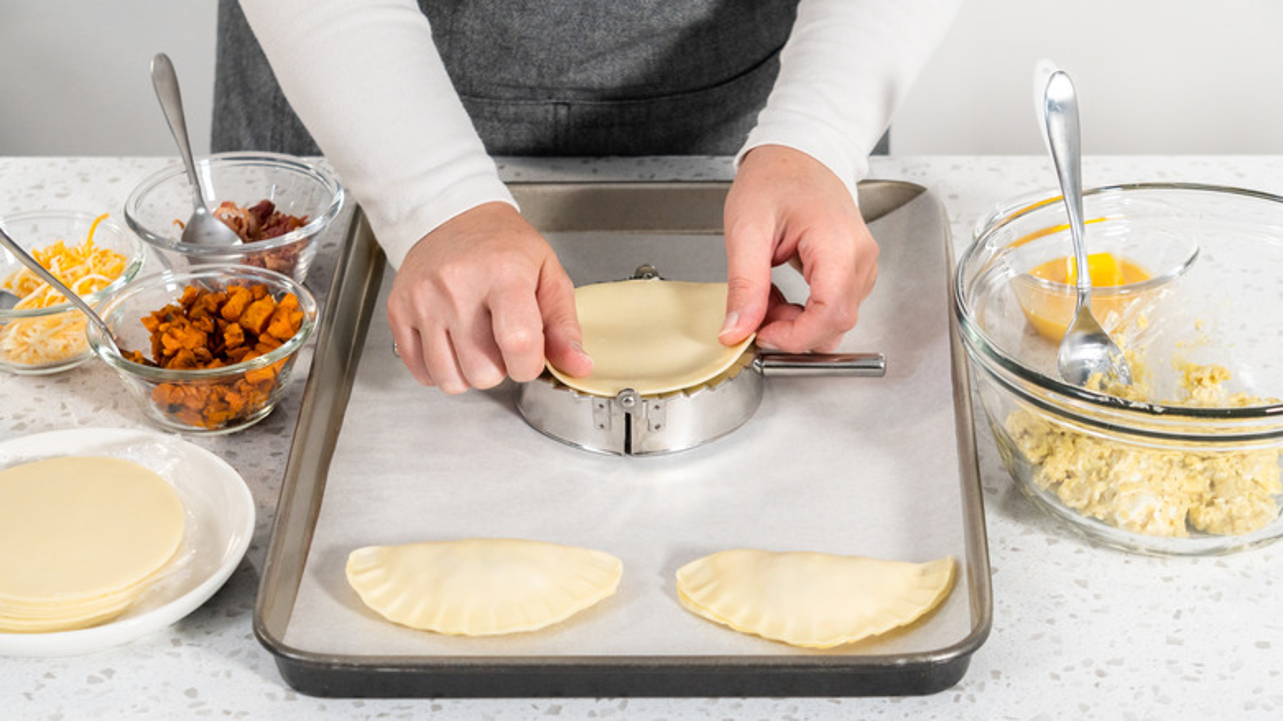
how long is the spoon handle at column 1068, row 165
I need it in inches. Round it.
about 5 in

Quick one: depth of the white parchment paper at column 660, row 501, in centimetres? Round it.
about 93 cm

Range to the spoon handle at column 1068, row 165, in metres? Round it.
about 0.94 m

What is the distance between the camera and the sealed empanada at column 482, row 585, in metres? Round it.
about 0.86 m

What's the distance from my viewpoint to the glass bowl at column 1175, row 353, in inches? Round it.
about 38 in

